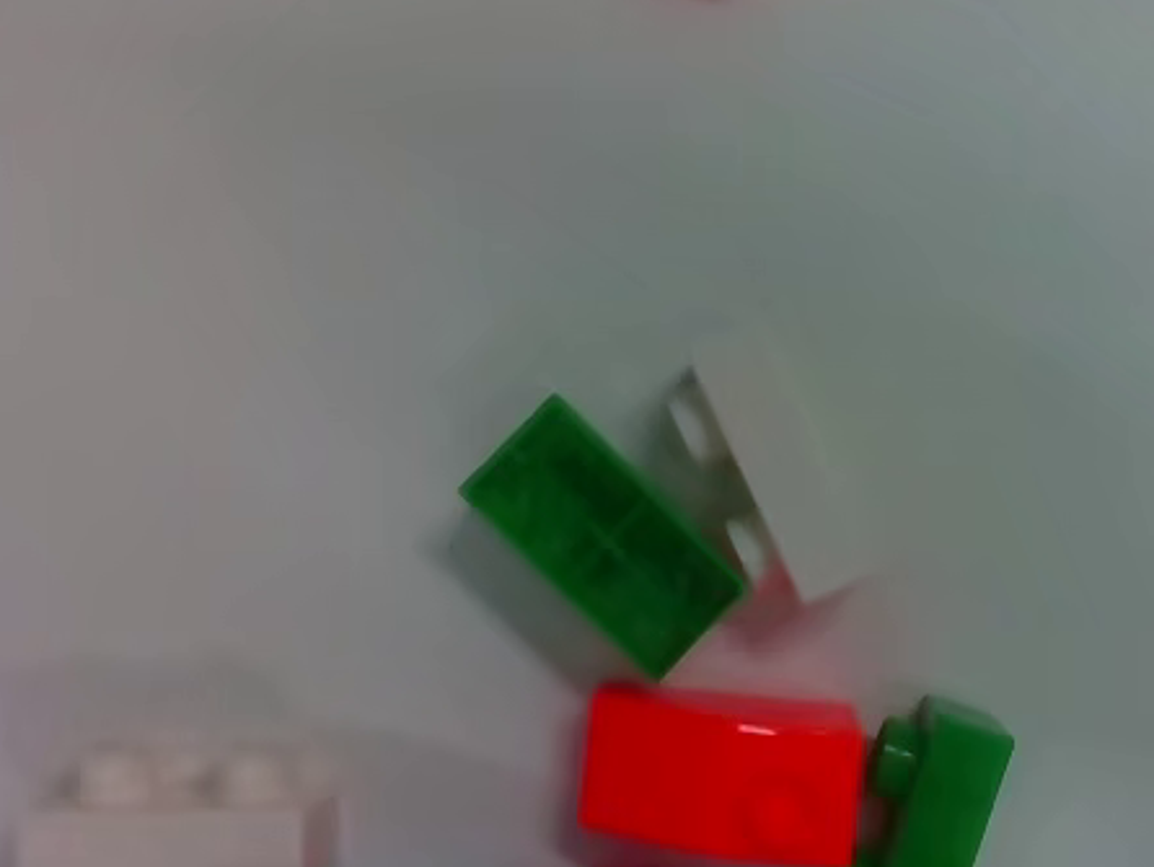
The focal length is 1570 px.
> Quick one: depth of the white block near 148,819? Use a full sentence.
The camera is separated from the white block near 148,819 by 17.7 centimetres.
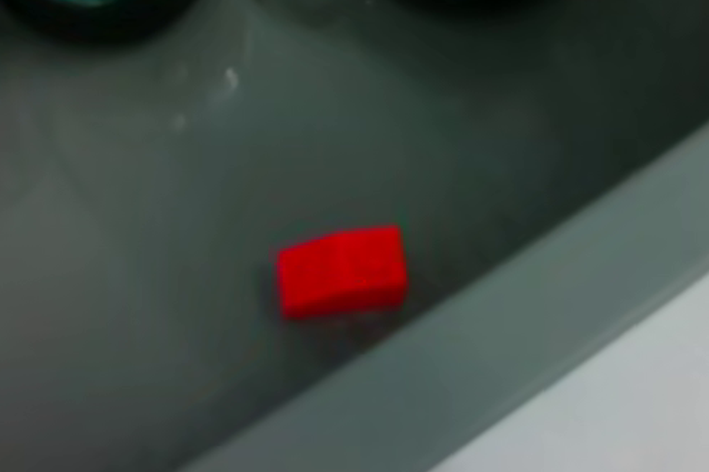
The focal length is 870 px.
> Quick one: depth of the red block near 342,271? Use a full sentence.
The camera is separated from the red block near 342,271 by 21.6 centimetres.
